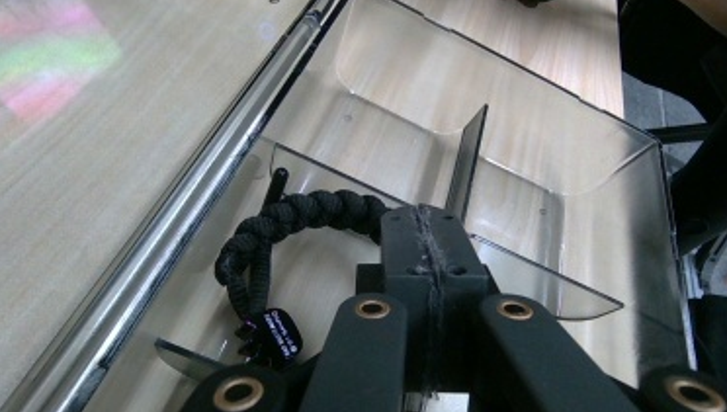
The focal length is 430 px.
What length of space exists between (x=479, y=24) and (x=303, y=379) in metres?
0.228

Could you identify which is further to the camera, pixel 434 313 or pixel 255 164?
pixel 255 164

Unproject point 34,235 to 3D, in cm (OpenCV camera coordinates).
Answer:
(-8.7, 0.8, 11.5)

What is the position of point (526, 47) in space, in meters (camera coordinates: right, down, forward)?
(0.094, -0.091, 0.240)

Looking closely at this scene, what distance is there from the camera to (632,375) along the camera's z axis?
148 mm

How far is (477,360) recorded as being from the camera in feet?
0.241

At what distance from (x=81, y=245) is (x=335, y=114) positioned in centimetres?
9.5

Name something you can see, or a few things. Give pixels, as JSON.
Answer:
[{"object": "black braided cord bracelet", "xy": [292, 223]}, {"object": "clear plastic compartment box", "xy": [591, 186]}]

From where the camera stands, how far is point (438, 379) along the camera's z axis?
0.261ft

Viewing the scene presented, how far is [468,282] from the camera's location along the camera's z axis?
76mm

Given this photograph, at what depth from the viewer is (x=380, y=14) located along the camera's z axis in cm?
14.0

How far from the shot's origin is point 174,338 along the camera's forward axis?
0.112 metres

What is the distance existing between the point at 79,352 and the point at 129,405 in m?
0.044

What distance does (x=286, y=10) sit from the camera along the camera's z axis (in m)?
0.191

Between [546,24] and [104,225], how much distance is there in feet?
0.859

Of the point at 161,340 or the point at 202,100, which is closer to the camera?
the point at 161,340

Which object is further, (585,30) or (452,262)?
(585,30)

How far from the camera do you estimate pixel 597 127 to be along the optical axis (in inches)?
5.94
